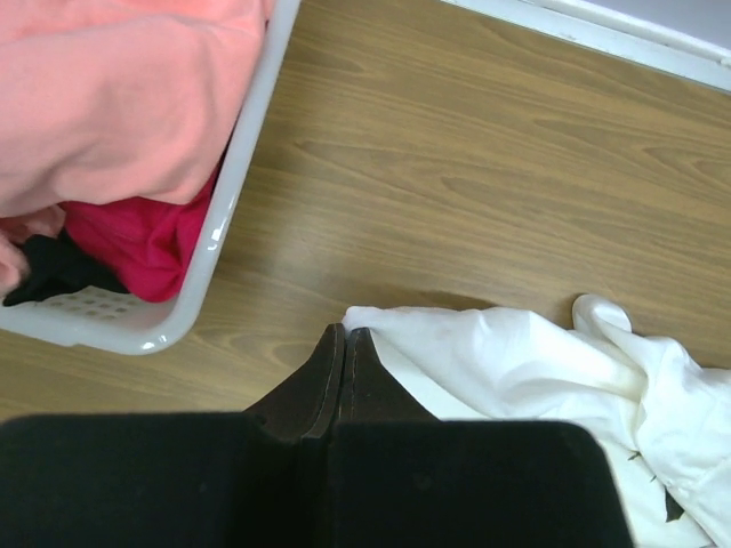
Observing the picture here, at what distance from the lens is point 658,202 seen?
37.7cm

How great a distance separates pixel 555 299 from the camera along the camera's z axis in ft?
1.230

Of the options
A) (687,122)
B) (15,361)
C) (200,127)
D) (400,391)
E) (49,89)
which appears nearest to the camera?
(400,391)

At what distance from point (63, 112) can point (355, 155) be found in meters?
0.206

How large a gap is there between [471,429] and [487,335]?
0.904 feet

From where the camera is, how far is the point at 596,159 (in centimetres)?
37.3

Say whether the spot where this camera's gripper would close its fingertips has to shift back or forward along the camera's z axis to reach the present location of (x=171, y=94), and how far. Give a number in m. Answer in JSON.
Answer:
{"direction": "forward", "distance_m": 0.079}

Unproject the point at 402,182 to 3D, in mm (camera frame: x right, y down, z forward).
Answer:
(28, -79, 365)

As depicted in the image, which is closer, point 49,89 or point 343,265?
point 49,89

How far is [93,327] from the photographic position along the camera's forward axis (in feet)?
0.835

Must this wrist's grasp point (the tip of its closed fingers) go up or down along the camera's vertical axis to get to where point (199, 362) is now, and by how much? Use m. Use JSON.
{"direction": "down", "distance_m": 0.048}

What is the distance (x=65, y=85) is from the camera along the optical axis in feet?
0.673

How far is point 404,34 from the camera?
36.2 centimetres

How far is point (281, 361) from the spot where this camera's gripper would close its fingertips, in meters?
0.229

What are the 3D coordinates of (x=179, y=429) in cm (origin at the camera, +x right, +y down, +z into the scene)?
(-1.4, 1.1, 3.4)

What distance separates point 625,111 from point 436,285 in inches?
8.58

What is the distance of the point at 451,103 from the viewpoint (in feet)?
1.199

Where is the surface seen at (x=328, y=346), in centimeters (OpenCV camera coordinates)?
(-1.1, 1.8, 12.1)

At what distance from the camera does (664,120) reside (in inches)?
14.79

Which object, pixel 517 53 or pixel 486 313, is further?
pixel 517 53

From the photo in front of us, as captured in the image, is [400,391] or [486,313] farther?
[486,313]

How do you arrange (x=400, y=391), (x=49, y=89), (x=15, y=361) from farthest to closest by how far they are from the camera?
(x=15, y=361)
(x=49, y=89)
(x=400, y=391)

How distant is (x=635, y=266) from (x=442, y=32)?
0.254m

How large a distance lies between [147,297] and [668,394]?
36.7 cm

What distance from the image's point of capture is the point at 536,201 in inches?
14.63

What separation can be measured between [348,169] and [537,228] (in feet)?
0.538

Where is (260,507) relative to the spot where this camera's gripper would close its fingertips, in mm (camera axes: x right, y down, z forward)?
(-4, 4, -106)
